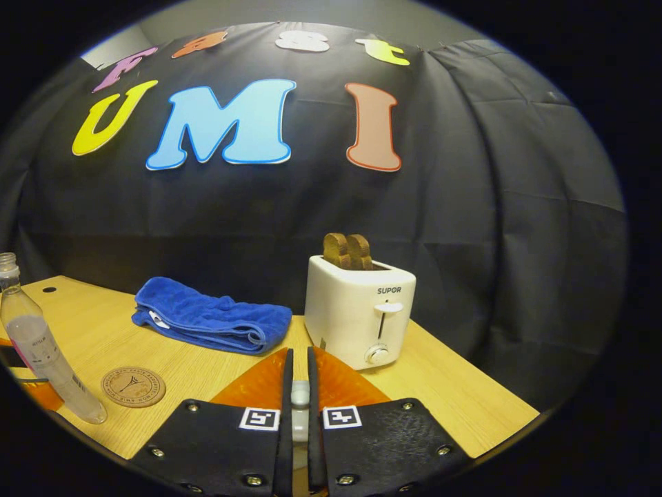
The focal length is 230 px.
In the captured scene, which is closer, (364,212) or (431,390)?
(431,390)

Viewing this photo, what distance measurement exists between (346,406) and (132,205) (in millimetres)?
602

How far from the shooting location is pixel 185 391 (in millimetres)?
168

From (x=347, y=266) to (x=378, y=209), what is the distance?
0.24m

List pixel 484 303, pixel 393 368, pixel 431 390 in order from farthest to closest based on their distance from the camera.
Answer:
1. pixel 484 303
2. pixel 393 368
3. pixel 431 390

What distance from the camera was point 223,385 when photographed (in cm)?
20.4

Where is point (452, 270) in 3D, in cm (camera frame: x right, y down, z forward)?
(32.1, 6.3, 51.6)

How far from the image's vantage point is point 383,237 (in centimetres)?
52.3

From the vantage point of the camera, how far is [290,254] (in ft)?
1.56

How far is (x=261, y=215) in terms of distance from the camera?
44.8 centimetres

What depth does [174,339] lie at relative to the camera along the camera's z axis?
0.28 m

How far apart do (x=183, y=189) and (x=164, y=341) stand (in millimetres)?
364

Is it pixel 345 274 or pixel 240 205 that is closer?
pixel 345 274

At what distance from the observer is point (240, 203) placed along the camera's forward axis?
0.43 metres

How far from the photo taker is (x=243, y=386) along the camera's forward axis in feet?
0.25

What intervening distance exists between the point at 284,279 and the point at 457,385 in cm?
42.4

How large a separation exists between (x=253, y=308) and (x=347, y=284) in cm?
25.7

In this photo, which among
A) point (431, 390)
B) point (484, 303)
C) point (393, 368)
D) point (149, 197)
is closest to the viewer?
point (431, 390)

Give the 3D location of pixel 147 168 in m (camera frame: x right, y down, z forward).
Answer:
(-0.432, -0.229, 0.360)

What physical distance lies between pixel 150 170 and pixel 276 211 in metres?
0.34

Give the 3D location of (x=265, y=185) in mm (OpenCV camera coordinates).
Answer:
(-135, -154, 438)

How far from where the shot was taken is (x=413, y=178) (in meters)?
0.53

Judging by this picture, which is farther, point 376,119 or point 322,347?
point 376,119
